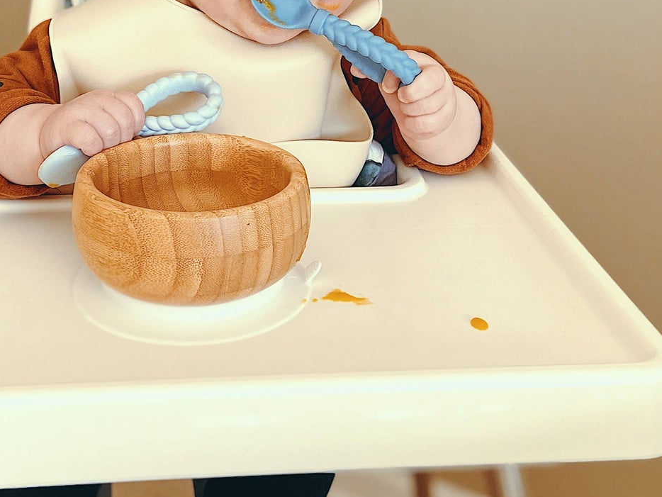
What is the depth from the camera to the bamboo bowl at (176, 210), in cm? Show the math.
Edge pixels: (72, 216), (310, 216)
True size across the line of sight ~ 12.6 cm
Size in the image = 310 - 72 = 238 px
Focal length ~ 1020 px
Distance = focal length * true size / size in the image = 1020 * 12.6 / 238 = 54.0 cm
